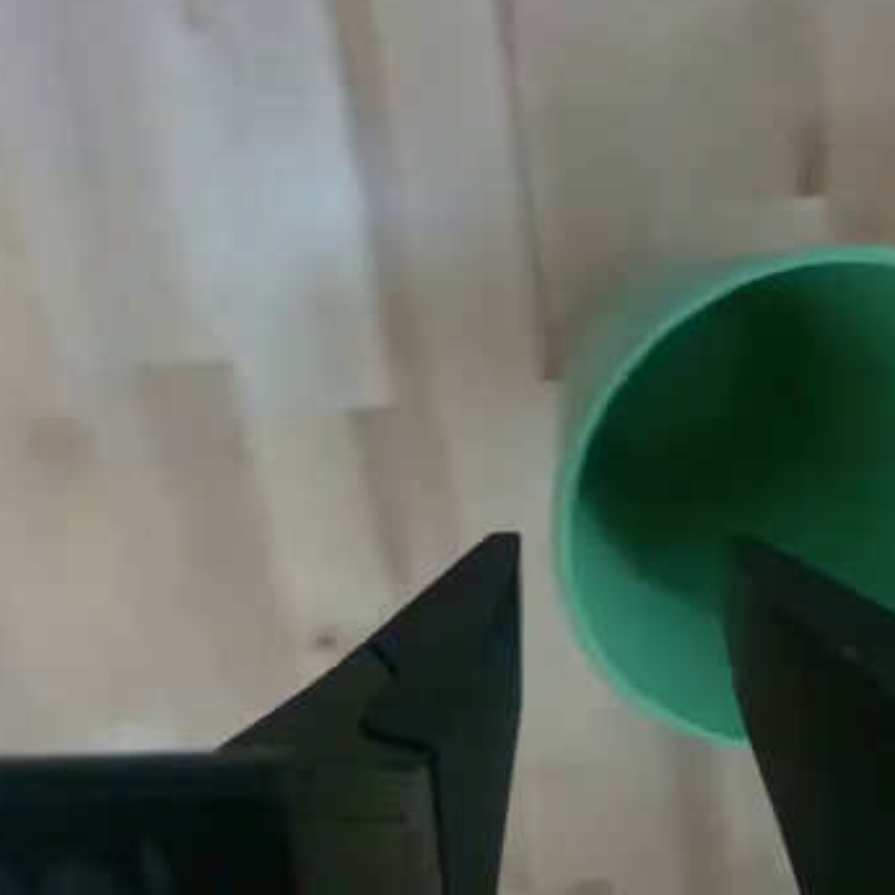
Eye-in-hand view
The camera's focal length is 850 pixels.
[INFO] fingertip plane to the green cup at x=823, y=489: 9.4 cm
